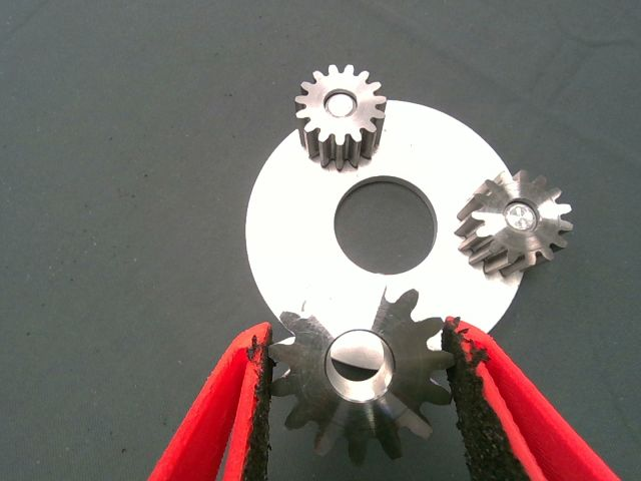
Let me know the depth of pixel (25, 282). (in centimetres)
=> 19.2 cm
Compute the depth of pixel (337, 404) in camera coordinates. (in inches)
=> 3.2 in
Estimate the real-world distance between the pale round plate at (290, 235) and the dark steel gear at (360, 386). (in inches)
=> 4.3 in
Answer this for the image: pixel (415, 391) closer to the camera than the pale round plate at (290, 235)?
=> yes
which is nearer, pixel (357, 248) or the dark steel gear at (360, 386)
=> the dark steel gear at (360, 386)
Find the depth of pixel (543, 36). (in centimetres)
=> 22.6 cm
